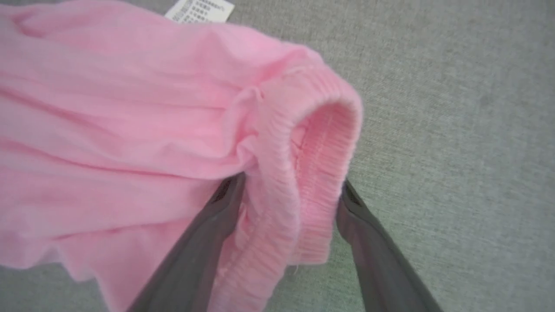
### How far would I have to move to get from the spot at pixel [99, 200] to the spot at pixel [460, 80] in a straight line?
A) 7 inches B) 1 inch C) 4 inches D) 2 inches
A

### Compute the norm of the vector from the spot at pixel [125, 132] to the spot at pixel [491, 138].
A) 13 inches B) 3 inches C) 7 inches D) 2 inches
C

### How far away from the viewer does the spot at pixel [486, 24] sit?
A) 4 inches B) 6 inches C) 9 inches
A

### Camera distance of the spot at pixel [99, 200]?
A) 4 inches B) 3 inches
A

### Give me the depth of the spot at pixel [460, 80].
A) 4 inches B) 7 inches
A

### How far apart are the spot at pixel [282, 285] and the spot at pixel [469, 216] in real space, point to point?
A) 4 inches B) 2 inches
A

